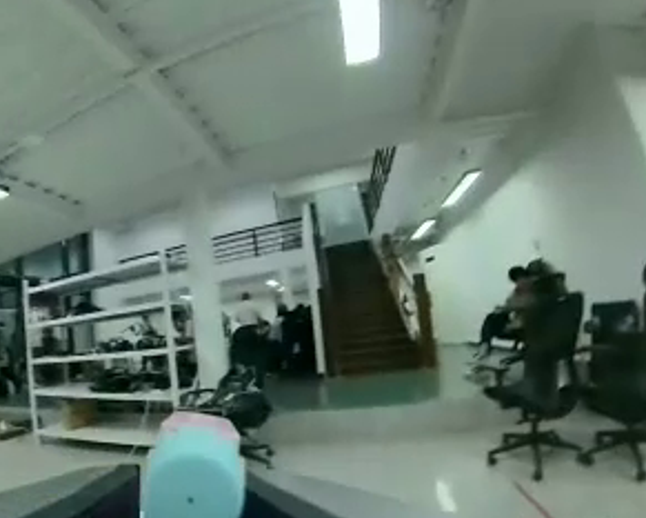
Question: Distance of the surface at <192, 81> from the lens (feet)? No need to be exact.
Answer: roughly 7 feet

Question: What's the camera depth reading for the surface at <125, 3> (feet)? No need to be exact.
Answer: roughly 5 feet

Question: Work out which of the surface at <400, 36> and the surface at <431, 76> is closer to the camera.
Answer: the surface at <400, 36>

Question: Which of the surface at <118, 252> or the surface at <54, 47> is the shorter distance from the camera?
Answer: the surface at <54, 47>

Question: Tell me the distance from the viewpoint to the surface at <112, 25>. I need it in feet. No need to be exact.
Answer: roughly 5 feet

